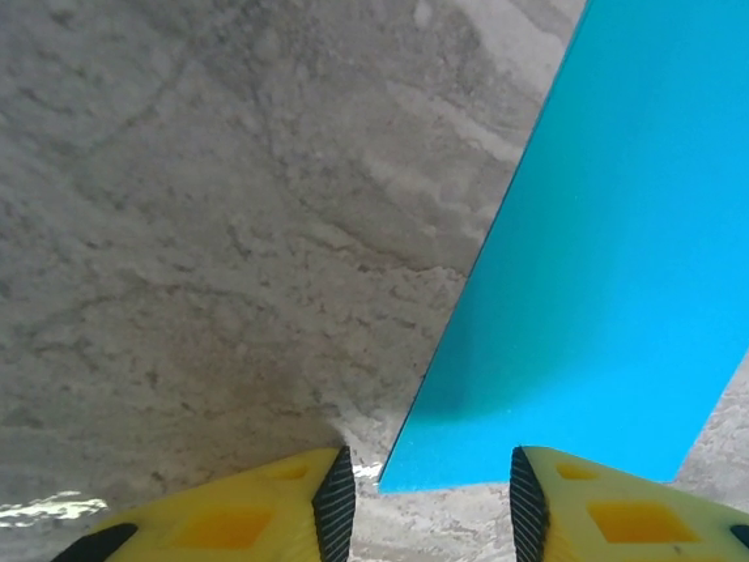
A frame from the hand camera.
**Should the end effector go left or right so it's aligned with the thin cyan-blue paper sheet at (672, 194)?**
Right.

**Up or down, going by the wrist camera, to point the end effector at the thin cyan-blue paper sheet?**
Up.

**How far forward is the thin cyan-blue paper sheet, measured from the fingertips along where the gripper points (inches)?**
1in.

